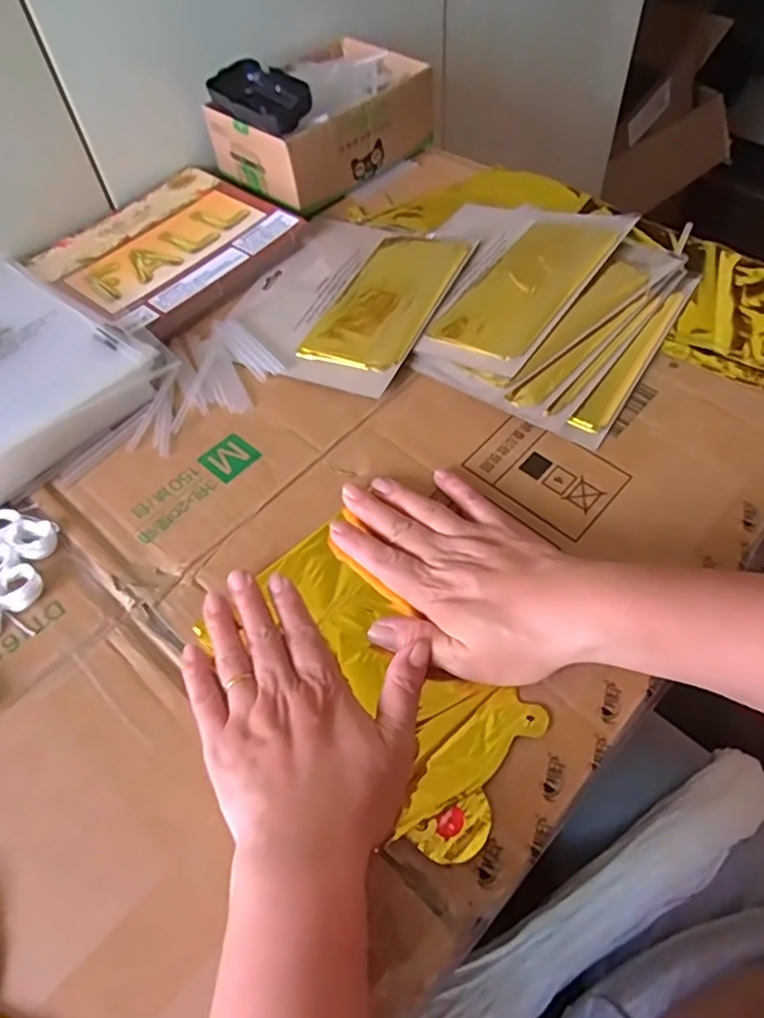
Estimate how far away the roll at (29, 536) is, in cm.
41.1
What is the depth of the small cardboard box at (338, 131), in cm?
61.5
